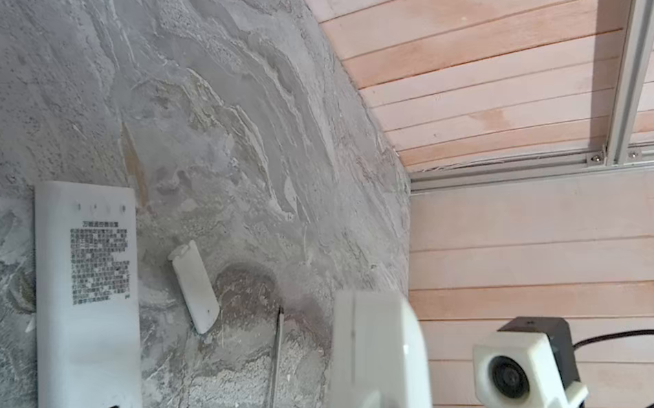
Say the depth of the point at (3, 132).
Approximately 23.7 centimeters
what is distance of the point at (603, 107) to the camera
Approximately 70.5 centimeters
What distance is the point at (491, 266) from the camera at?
Approximately 82.9 centimeters
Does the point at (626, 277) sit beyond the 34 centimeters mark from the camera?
Yes
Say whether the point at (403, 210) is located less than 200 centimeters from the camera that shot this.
Yes
